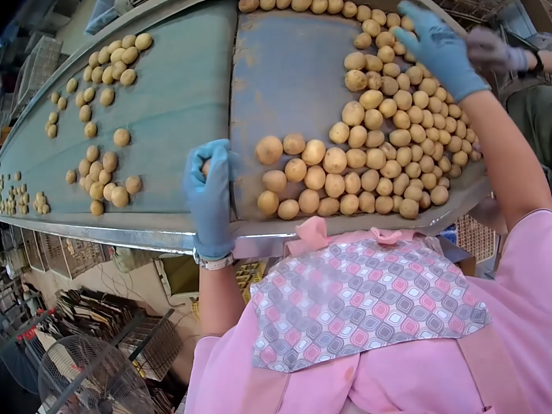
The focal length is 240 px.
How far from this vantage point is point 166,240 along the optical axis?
43.3 cm

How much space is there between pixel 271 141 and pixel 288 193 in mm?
115

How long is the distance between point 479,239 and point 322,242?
4.008 feet

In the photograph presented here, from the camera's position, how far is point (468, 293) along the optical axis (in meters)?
0.17

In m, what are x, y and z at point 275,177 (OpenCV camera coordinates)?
(-0.002, -0.055, 0.440)

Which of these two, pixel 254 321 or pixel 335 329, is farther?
pixel 254 321

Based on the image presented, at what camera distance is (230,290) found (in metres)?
0.35

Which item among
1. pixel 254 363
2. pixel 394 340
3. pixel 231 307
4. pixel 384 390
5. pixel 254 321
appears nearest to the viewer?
pixel 384 390

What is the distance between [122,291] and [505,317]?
253.7 centimetres

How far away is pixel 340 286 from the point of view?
9.82 inches

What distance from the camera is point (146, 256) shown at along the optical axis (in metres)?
1.18

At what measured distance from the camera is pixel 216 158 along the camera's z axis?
1.024 ft

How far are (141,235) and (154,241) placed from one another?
39 mm

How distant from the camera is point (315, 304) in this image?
23.9 centimetres

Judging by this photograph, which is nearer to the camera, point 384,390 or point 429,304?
point 384,390

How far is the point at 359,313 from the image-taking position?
205 millimetres

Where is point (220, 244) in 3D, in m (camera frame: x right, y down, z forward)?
(-0.081, 0.053, 0.336)

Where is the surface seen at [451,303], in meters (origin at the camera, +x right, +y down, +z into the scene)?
(0.163, 0.093, 0.170)

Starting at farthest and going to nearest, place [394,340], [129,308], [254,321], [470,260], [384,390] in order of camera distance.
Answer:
[129,308], [470,260], [254,321], [394,340], [384,390]

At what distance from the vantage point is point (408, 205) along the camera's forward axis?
17.38 inches

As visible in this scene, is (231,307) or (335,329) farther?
(231,307)

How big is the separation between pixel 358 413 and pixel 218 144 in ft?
1.13

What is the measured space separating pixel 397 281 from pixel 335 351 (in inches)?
3.85
